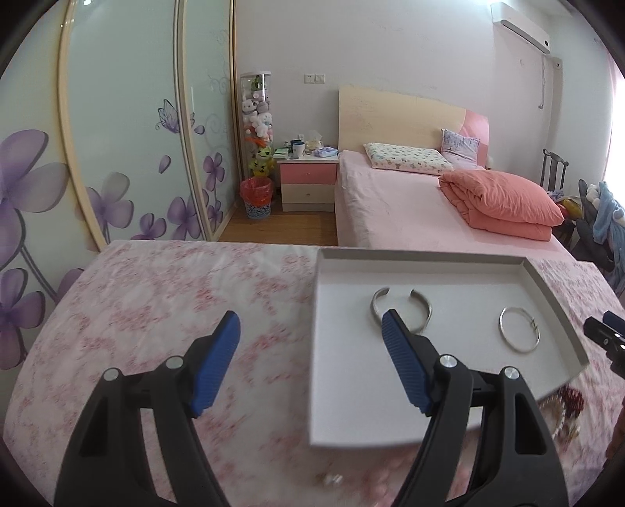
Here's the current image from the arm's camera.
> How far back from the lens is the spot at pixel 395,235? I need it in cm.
~93.9 centimeters
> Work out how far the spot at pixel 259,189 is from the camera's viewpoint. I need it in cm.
~175.3 centimeters
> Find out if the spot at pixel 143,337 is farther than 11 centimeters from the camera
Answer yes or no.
Yes
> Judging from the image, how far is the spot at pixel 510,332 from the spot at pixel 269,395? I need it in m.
~0.275 meters
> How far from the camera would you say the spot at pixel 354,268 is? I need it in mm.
~284 millimeters
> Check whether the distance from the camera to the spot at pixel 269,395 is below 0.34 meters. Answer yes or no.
Yes
